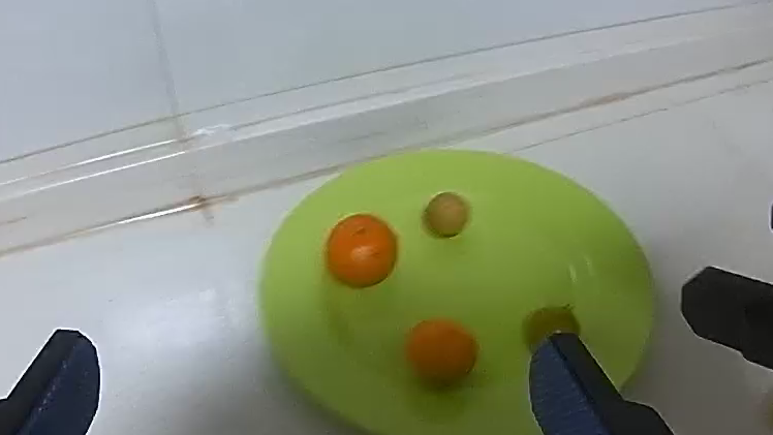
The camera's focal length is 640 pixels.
Please work out how wide the small orange fruit at (359, 244) is.
A. 0.9 cm B. 1.9 cm C. 3.9 cm D. 0.4 cm
C
Checking: how far is the speckled yellow-brown fruit at (451, 211) from my camera right now?
A. 55.2 cm B. 36.7 cm
B
Please determine how far apart the green plate at (536, 244) and the speckled yellow-brown fruit at (451, 211) are.
A. 9.5 cm B. 5.8 cm
B
